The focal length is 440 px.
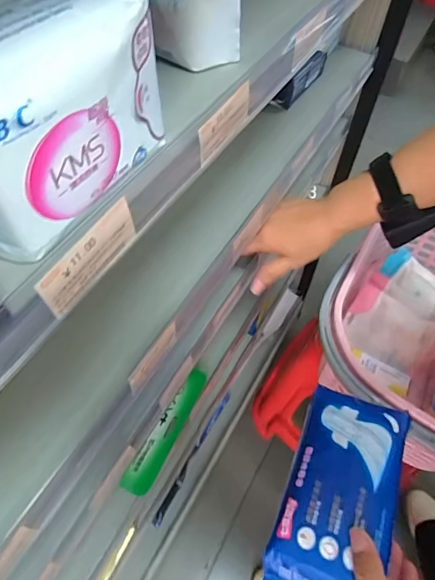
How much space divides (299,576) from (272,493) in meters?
0.751

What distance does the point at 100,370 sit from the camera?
0.358 metres

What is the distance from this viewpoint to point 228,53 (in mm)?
271

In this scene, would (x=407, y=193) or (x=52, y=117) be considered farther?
(x=407, y=193)

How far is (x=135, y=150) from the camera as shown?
21.3 centimetres

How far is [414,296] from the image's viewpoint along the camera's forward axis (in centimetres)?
73.3

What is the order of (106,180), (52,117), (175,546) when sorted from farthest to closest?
(175,546)
(106,180)
(52,117)

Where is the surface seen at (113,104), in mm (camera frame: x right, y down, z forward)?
(-43, -81, 180)

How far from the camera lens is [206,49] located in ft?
0.854

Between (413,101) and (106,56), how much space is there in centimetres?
216.7

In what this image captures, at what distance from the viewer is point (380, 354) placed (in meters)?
0.727

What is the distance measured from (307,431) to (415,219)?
0.747 feet

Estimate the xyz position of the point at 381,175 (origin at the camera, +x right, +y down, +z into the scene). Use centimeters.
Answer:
(16.2, -11.5, 40.3)

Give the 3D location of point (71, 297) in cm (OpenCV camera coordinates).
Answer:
(-6.4, 0.0, 20.9)

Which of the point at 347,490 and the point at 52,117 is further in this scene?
the point at 347,490

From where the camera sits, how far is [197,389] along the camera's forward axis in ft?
2.128

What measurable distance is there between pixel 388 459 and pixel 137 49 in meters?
0.355

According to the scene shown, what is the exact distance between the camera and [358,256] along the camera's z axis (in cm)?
57.5

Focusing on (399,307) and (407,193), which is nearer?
(407,193)

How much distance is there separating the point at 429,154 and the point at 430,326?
389mm

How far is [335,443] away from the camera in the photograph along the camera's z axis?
0.391 meters

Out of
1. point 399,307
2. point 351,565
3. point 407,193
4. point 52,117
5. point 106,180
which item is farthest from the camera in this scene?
point 399,307

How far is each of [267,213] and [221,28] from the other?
0.727ft
